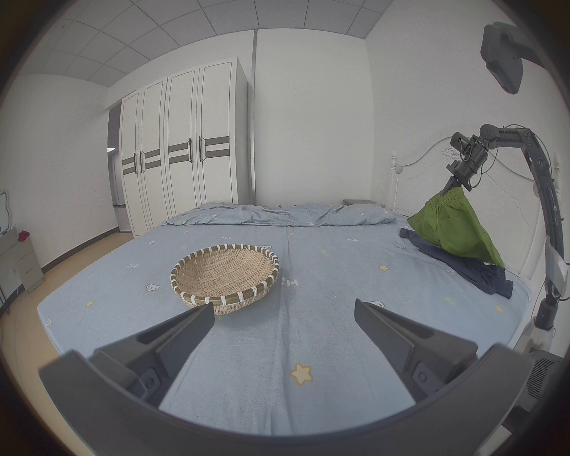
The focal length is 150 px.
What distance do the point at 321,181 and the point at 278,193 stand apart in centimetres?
57.1

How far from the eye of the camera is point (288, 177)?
185.5 centimetres

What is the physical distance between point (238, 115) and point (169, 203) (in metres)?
1.154

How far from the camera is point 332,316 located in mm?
303

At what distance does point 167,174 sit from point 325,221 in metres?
1.590

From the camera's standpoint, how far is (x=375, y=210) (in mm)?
1013

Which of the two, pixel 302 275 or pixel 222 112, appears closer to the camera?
pixel 302 275

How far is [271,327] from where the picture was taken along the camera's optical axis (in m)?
0.279

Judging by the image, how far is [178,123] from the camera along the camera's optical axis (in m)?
1.145

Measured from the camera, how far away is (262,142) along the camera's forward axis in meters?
1.716

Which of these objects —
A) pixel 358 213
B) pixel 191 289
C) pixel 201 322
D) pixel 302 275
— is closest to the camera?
pixel 201 322

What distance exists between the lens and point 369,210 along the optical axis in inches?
39.88

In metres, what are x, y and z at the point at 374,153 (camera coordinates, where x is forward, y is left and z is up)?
(1.682, -1.153, 0.962)

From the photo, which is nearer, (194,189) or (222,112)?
(222,112)

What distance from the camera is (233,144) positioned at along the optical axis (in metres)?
1.250

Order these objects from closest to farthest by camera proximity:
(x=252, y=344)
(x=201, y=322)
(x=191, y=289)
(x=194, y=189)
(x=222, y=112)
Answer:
(x=201, y=322) → (x=252, y=344) → (x=191, y=289) → (x=222, y=112) → (x=194, y=189)

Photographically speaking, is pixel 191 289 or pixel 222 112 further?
pixel 222 112

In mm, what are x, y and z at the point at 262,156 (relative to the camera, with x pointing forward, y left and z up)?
(1772, 265, 874)

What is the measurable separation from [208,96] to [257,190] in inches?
46.42

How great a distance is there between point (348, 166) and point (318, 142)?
1.595ft

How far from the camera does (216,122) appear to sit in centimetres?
117.2

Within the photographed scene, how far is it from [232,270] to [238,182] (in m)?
1.146

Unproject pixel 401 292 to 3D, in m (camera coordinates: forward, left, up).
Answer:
(0.345, -0.325, -0.179)
